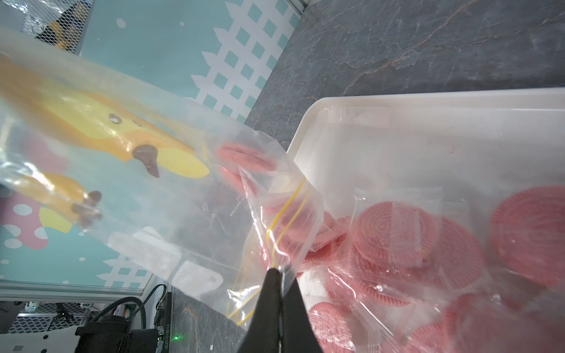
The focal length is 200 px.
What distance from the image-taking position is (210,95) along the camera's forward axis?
0.54 m

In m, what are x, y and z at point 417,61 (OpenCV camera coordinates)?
(0.141, -0.103, 0.198)

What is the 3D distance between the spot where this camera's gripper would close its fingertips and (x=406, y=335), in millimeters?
80

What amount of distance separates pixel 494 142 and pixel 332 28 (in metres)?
0.31

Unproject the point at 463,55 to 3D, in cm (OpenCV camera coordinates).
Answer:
(15.8, -9.0, 16.6)

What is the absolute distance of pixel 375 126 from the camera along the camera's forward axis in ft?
0.67

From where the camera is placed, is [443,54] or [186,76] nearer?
[443,54]

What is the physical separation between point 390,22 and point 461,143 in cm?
18.5

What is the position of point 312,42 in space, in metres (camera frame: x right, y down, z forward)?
(0.068, -0.233, 0.387)

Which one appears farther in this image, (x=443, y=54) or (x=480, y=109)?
(x=443, y=54)

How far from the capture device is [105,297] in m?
0.65

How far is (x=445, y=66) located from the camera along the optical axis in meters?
0.17

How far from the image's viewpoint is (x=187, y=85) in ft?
1.69

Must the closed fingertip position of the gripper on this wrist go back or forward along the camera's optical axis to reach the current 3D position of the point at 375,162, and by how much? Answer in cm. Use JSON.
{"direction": "forward", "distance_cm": 9.4}

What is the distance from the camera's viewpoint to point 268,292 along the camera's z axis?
76 millimetres

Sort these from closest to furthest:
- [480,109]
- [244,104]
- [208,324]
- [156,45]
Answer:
[480,109], [208,324], [156,45], [244,104]

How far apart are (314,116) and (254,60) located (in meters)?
0.37

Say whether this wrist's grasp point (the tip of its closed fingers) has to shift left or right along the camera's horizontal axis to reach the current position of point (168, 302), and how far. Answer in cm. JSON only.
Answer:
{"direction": "left", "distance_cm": 25.6}

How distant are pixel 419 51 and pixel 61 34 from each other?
49.7 centimetres

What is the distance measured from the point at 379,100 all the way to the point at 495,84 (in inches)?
3.08

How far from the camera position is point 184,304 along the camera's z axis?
41.3 centimetres

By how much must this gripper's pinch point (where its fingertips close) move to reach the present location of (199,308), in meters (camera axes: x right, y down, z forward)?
(-0.141, 0.182, 0.262)

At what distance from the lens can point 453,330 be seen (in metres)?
0.10

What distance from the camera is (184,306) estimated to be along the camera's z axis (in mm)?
405

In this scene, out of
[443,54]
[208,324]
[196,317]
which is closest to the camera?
[443,54]

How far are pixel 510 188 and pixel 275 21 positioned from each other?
58.4 cm

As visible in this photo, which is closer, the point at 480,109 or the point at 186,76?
the point at 480,109
